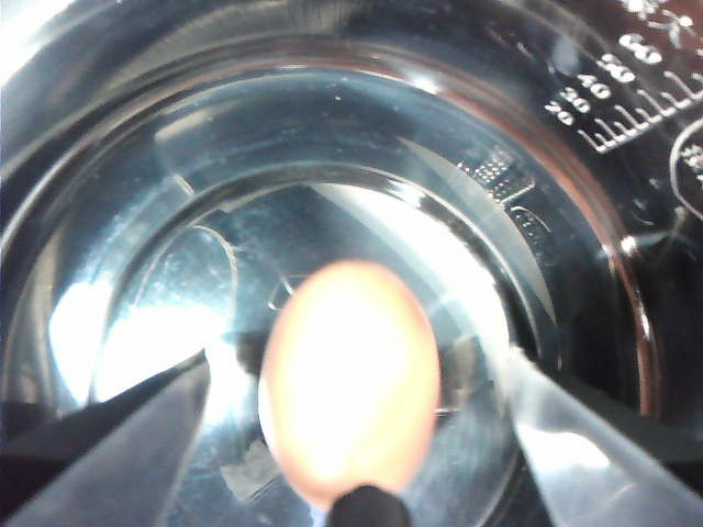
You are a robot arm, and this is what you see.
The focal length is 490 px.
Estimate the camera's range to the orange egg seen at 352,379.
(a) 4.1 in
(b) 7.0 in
(a)
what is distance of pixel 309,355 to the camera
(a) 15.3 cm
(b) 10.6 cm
(b)
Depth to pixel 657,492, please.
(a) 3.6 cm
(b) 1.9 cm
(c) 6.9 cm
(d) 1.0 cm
(c)
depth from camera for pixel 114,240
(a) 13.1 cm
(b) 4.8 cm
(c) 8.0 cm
(a)
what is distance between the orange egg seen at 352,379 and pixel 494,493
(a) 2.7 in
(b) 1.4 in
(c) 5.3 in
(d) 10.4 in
(a)
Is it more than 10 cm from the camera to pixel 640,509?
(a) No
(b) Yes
(a)
